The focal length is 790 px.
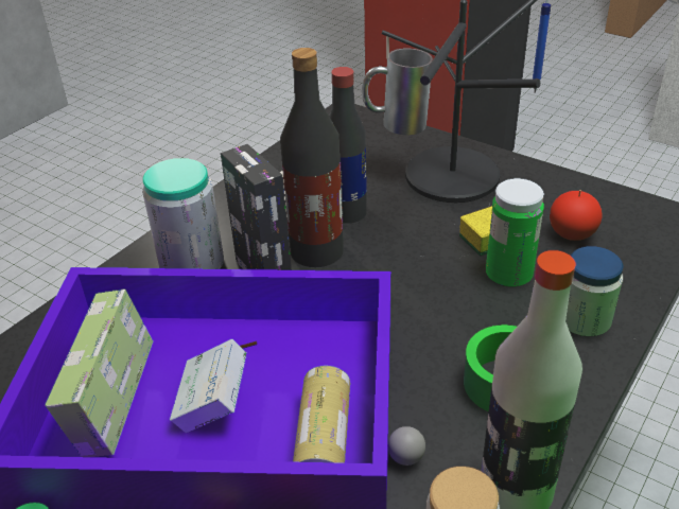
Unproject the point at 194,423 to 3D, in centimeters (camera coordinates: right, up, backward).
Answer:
(-15.8, -18.5, -87.2)

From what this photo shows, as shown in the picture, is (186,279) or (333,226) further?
(333,226)

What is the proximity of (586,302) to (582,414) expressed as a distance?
0.449 feet

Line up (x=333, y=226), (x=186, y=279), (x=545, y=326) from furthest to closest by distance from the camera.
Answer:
(x=333, y=226) > (x=186, y=279) > (x=545, y=326)

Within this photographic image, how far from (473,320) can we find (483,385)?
0.489 feet

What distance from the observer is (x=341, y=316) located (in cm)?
101.2

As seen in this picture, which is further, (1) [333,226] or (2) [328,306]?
(1) [333,226]

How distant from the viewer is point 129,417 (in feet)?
2.97

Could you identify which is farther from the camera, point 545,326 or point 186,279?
point 186,279

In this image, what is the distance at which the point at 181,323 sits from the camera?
3.356 ft

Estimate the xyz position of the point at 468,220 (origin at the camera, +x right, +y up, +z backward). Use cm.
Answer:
(18.4, 4.9, -112.3)

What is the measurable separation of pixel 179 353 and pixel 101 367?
0.14 metres

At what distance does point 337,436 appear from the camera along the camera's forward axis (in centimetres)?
81.6

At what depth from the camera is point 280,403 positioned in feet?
2.99

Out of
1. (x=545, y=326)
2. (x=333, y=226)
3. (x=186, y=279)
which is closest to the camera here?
(x=545, y=326)

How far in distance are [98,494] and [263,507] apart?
6.41 inches

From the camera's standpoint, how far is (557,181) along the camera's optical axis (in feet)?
4.12

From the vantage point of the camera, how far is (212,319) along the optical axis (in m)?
1.03

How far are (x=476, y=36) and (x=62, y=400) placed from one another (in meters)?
1.75

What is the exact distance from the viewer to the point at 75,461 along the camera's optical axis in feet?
2.53

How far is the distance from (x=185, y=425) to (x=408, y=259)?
40.2cm

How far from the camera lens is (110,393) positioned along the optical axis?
86.9 centimetres

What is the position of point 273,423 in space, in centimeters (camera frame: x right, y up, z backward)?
(-7.4, -18.9, -89.0)
